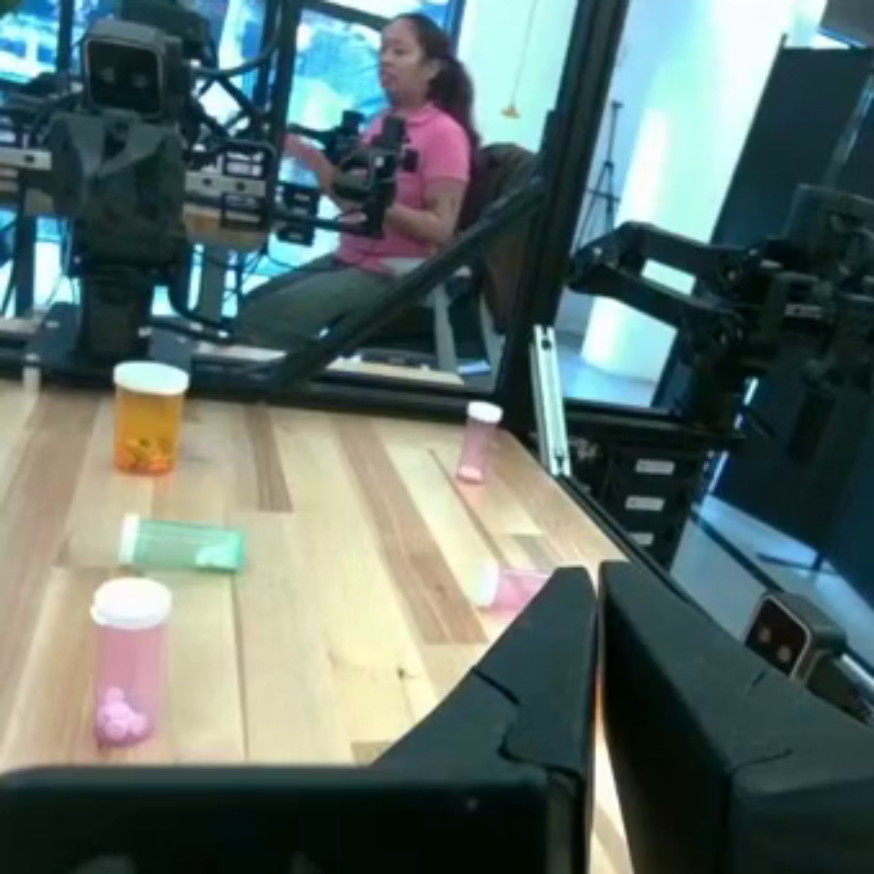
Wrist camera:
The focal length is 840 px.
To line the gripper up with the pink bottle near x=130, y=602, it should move 15.6 centimetres to the left and 10.4 centimetres down.
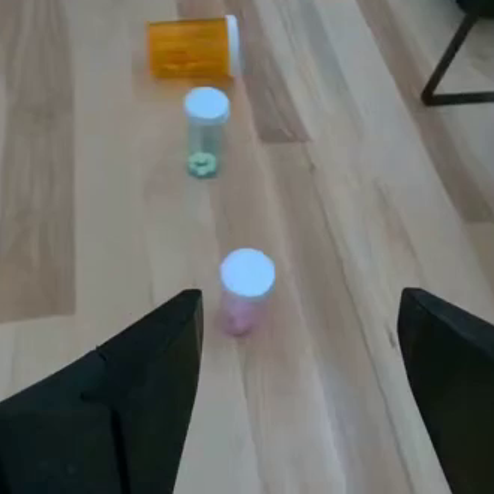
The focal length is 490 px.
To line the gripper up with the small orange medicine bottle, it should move 6.0 centimetres to the left and 5.5 centimetres up.
